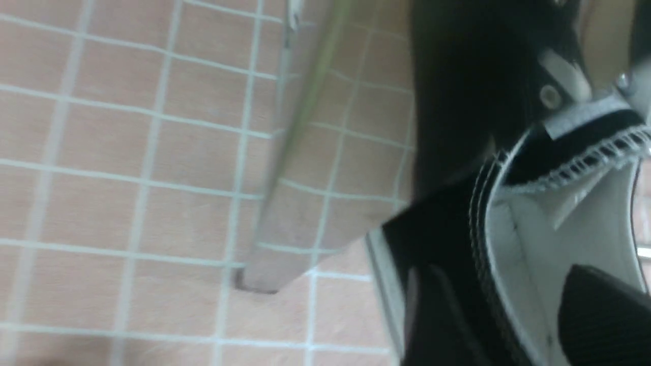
What's the camera depth reading for the point at (22, 303)? No need to be exact. Answer: The distance from the camera to the point at (22, 303) is 9 inches.
distance from the point at (260, 124) to the point at (22, 303)? No need to be exact. Answer: In the real scene, the point at (260, 124) and the point at (22, 303) are separated by 6 inches, point to point.
What is the distance between the camera and the point at (108, 267)? No need to be exact. Answer: The distance between the lens and the point at (108, 267) is 9 inches.
